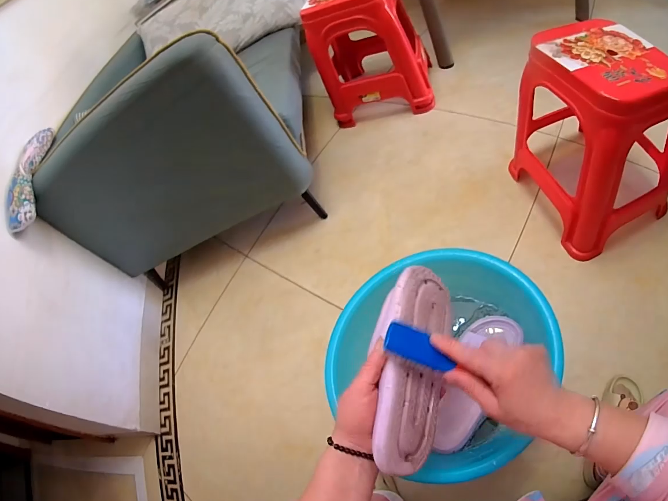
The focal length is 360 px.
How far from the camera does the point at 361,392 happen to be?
0.328 m

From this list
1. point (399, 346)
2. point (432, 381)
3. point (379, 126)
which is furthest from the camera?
point (379, 126)

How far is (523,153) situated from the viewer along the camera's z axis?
0.806 meters

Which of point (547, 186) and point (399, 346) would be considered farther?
point (547, 186)

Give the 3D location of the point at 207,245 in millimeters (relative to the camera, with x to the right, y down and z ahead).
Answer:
(-510, -25, 1371)

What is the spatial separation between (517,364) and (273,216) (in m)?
1.097

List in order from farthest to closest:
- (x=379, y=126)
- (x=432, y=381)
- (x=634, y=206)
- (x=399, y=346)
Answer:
1. (x=379, y=126)
2. (x=634, y=206)
3. (x=432, y=381)
4. (x=399, y=346)

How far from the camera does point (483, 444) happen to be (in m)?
0.459

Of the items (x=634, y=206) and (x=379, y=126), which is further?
(x=379, y=126)

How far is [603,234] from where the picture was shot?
67.2 centimetres

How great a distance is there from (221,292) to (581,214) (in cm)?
111.3

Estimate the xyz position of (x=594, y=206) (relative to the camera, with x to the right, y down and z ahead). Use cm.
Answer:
(55.7, -10.6, 61.8)

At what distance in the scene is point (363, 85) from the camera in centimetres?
117.7

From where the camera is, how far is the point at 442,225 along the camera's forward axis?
37.60 inches

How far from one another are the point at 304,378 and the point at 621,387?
2.595ft

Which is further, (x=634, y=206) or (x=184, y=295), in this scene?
(x=184, y=295)

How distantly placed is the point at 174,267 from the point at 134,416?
65.2 centimetres

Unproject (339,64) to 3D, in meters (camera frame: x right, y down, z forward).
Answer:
(0.010, -0.812, 1.409)

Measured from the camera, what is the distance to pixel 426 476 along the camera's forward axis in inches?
16.58

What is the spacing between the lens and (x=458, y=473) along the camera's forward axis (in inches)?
15.61

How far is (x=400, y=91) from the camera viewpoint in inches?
45.71

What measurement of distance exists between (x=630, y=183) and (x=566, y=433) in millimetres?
890

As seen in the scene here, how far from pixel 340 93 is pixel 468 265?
2.995ft
